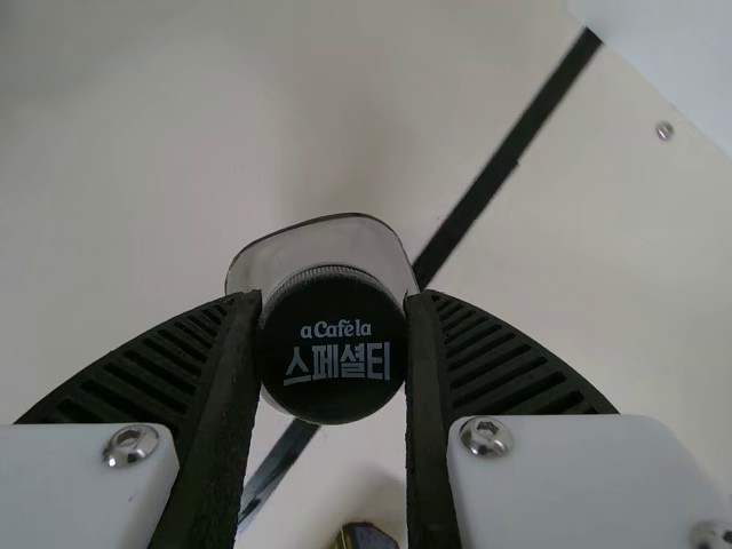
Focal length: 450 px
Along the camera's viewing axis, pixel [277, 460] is 30.4 centimeters out.
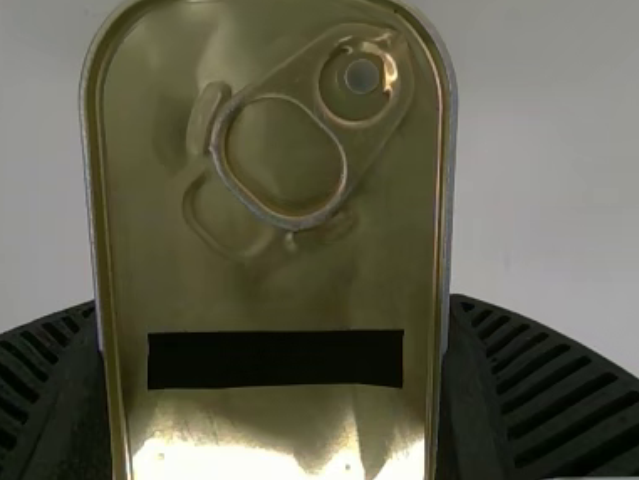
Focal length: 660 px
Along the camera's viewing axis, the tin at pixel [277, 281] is 9.8 centimeters out.
